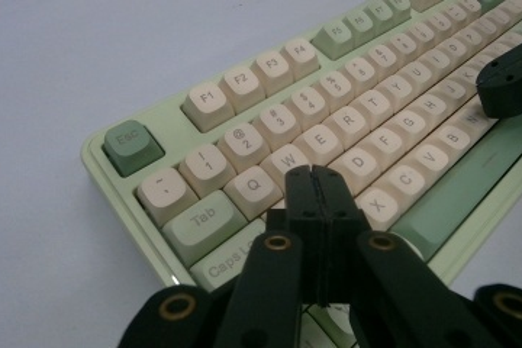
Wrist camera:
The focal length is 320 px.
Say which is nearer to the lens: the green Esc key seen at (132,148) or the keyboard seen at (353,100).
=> The nearer one is the green Esc key.
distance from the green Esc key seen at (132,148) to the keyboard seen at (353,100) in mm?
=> Around 104 millimeters.
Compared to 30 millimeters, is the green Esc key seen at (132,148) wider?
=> no
